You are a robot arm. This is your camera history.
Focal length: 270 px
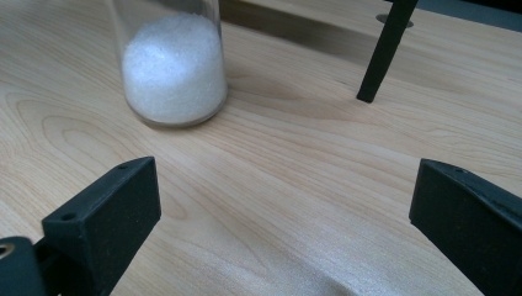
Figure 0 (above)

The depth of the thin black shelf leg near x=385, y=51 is 15.4 centimeters.
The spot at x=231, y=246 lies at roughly 10.2 centimeters from the camera.
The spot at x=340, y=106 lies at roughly 17.3 centimeters from the camera.
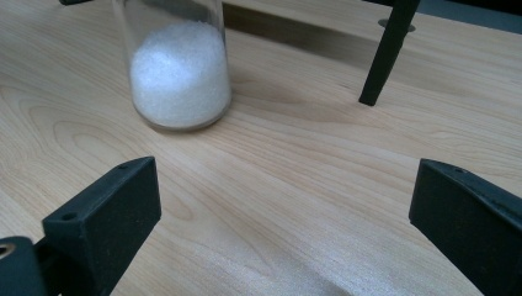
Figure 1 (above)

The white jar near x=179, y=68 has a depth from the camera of 12.7 centimeters.
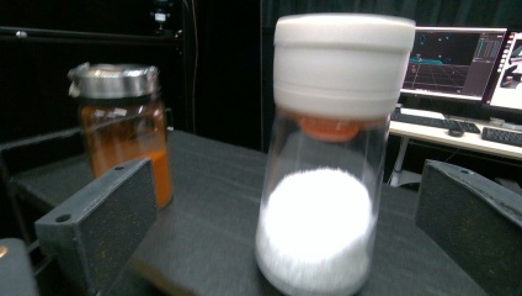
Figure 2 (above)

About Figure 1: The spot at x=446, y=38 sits 28.2 centimeters from the camera.
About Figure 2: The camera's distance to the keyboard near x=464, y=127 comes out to 139.3 centimeters.
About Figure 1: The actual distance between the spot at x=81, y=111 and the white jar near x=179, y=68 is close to 7.5 centimeters.
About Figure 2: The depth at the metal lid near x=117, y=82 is 16.3 centimeters.
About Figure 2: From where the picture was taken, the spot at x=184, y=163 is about 30.1 centimeters away.
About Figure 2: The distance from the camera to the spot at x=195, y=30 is 129.9 centimeters.
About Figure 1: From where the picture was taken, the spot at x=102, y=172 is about 12.6 centimeters away.
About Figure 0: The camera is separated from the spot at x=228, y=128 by 15.0 centimeters.
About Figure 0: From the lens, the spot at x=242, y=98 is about 17.0 centimeters away.
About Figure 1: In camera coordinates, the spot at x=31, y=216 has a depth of 10.8 centimeters.
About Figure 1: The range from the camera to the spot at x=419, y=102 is 18.9 centimeters.
